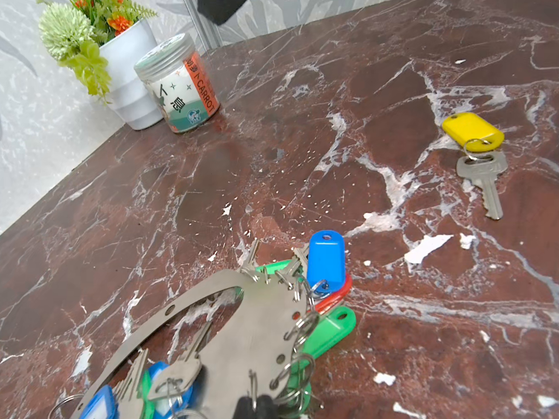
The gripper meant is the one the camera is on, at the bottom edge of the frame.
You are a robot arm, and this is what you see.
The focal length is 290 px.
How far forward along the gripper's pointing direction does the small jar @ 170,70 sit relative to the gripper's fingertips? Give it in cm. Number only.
34.8
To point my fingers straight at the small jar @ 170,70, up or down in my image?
up
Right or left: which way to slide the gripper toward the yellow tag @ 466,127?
right
